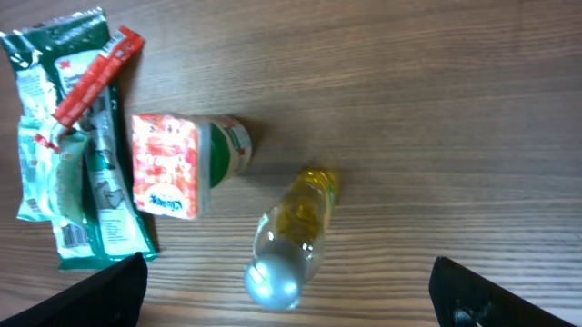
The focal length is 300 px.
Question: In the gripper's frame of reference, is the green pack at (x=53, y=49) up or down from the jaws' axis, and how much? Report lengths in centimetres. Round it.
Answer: You'd move 5 cm up.

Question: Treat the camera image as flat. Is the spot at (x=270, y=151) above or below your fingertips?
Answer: In the camera image, the spot at (x=270, y=151) is above the fingertips.

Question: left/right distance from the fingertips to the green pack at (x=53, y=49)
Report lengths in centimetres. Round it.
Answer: From here, 27 cm left.

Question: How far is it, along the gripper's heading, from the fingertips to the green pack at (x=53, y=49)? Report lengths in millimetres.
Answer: The green pack at (x=53, y=49): 285 mm.

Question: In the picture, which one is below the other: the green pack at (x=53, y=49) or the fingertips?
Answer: In the picture, the fingertips are below the green pack at (x=53, y=49).

